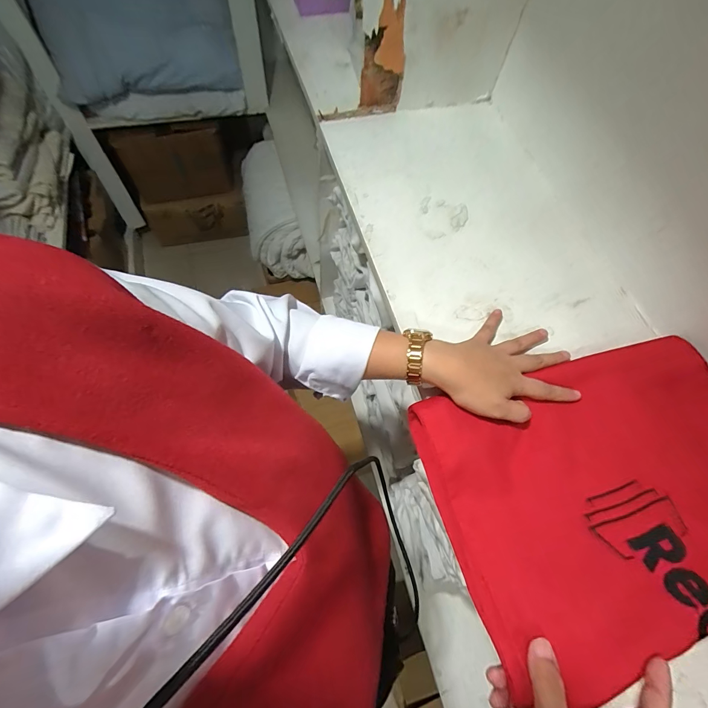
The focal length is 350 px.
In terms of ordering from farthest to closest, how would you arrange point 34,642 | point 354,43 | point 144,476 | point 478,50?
point 354,43
point 478,50
point 144,476
point 34,642

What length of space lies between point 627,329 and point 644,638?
314 mm

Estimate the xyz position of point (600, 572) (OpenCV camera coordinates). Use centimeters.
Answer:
(21.0, 18.7, 30.5)

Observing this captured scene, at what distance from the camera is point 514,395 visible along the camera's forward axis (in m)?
0.360

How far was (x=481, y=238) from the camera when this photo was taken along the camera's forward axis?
481mm

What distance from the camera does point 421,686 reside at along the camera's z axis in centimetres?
85.9

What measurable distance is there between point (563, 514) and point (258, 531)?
0.284 meters

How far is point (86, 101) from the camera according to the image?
4.159 ft

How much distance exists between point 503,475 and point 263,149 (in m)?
1.429

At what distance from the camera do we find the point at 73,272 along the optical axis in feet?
0.606

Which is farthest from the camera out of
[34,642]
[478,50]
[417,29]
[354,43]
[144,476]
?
[354,43]

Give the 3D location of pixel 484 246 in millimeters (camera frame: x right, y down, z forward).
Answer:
(174, -142, 474)

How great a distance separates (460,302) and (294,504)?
1.036ft

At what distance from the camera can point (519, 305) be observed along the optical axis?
44.5cm

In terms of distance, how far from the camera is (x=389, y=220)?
1.613 ft

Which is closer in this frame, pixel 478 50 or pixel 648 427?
pixel 648 427

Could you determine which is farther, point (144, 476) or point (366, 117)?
point (366, 117)

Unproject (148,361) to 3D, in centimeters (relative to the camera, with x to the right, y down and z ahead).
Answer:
(-11.7, 0.4, 19.8)

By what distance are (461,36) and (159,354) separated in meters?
0.624

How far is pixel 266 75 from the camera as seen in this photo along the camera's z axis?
1.238 metres

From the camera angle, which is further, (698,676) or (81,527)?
(698,676)

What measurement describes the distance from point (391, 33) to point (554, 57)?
0.947ft

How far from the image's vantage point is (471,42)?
0.534m
